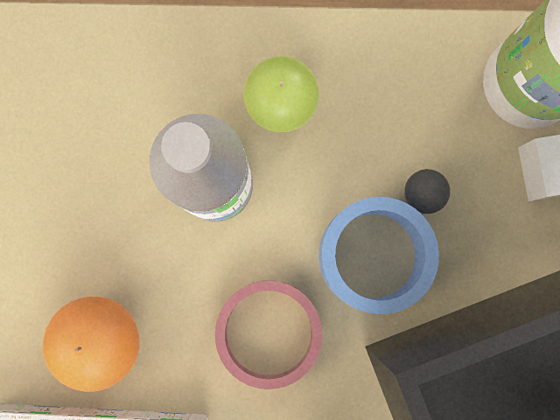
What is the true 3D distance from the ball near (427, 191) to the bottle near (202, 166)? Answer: approximately 24.1 cm
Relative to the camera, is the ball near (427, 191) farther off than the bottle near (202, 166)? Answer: yes
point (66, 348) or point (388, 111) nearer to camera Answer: point (66, 348)
